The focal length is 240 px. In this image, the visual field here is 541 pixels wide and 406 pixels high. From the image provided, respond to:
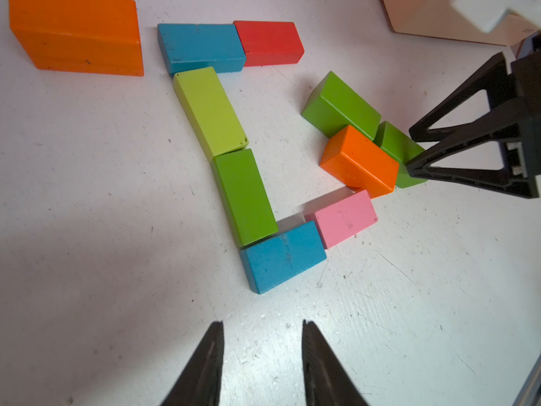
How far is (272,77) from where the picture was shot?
20.9 cm

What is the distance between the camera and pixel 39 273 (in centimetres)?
11.9

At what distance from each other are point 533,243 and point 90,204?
50.9 centimetres

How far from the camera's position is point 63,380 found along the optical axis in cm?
11.6

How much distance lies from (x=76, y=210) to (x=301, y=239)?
14.2 centimetres

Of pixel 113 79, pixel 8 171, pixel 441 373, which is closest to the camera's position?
pixel 8 171

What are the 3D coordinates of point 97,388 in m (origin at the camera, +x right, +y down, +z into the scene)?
(-0.091, 0.092, 0.120)

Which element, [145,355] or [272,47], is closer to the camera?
[145,355]

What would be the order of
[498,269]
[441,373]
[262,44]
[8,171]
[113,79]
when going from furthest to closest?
[498,269] > [441,373] > [262,44] > [113,79] > [8,171]

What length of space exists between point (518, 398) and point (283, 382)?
0.28 metres

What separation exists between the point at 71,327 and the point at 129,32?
0.16m

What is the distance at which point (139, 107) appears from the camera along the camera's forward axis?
157 mm

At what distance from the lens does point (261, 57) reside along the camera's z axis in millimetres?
195

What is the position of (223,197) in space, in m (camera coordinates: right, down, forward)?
(-0.032, -0.003, 0.161)

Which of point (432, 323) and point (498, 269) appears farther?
point (498, 269)

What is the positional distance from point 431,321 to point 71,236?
0.30m

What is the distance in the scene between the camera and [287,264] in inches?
6.44

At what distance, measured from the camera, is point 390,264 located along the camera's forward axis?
8.78 inches

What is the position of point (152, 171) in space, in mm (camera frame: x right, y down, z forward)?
(-78, -20, 153)

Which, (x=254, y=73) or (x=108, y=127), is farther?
(x=254, y=73)

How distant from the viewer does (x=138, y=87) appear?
0.522ft

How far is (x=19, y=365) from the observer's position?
110mm

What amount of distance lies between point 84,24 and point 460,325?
379mm
